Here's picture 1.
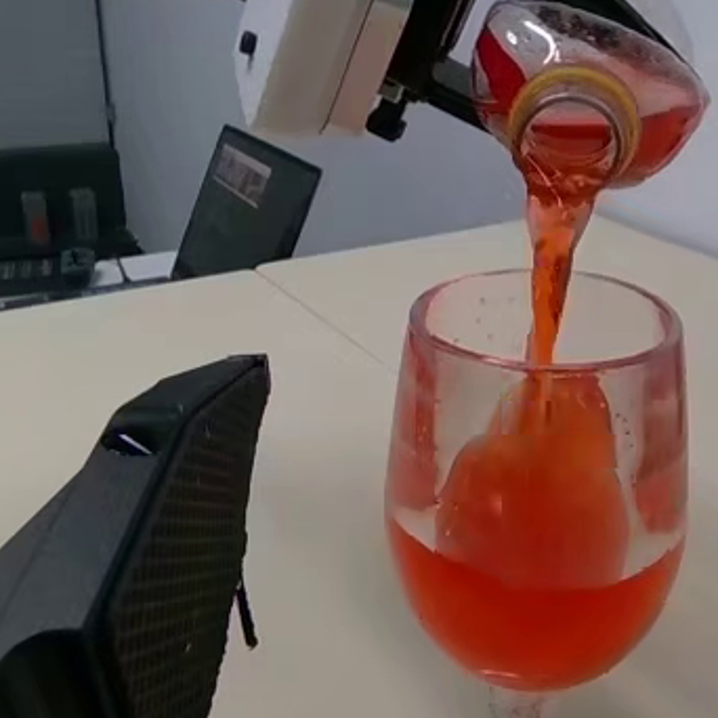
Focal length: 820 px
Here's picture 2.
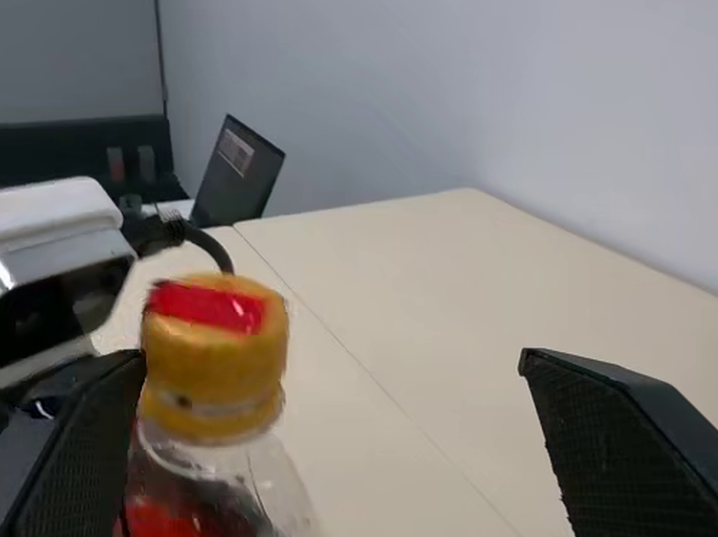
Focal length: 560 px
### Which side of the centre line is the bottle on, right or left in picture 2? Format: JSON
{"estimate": "left"}

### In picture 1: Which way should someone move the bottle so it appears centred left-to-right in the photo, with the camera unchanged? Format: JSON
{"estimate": "left"}

